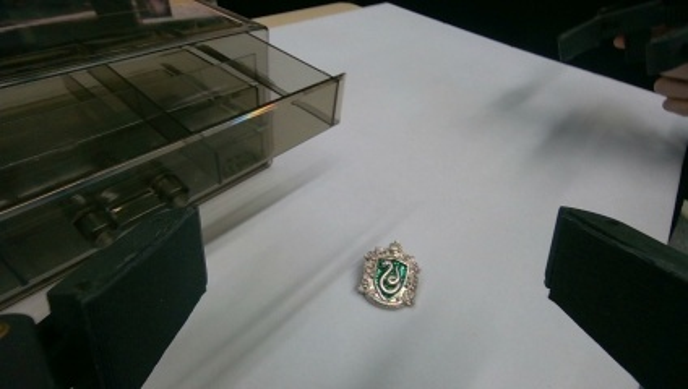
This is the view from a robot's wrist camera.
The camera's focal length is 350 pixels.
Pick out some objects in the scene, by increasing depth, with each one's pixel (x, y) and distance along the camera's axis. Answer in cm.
transparent plastic drawer box: [111, 119]; 17.5 cm
green silver crest pin: [390, 279]; 20.4 cm

